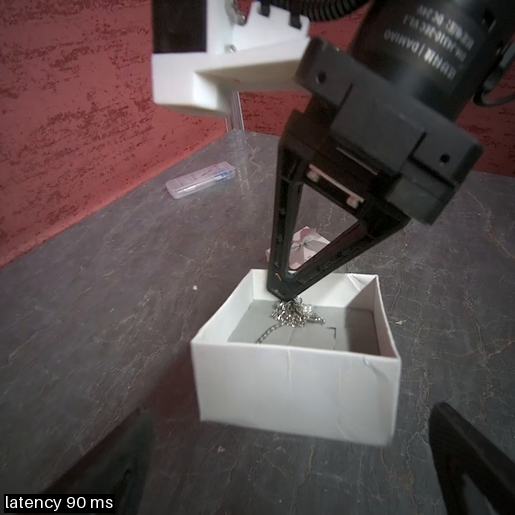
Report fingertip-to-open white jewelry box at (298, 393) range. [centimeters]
1.5
